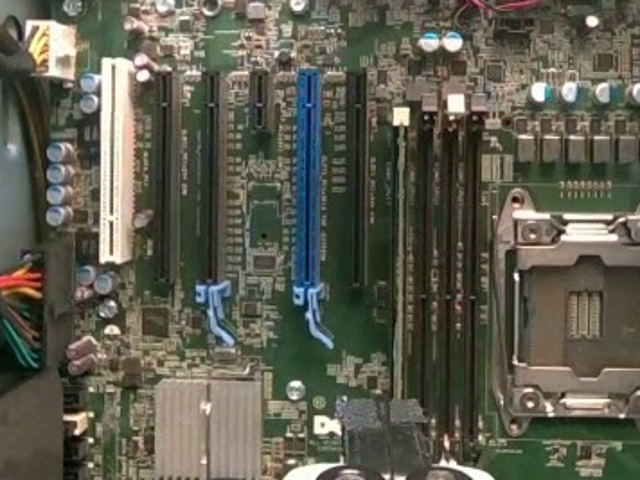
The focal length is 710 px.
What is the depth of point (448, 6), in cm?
30.2
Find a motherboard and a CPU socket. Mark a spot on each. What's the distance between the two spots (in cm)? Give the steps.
Motherboard: pixel (338, 193), depth ~ 30.4 cm
CPU socket: pixel (586, 297), depth ~ 29.6 cm
Gap across the image ~ 11.3 cm
Depth gap = 30.4 - 29.6 = 0.8 cm
Total distance = sqrt(gap across the image**2 + depth gap**2) = sqrt(11.3**2 + 0.8**2) = 11.3 cm
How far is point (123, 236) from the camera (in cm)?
29.9
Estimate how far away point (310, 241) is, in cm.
29.4
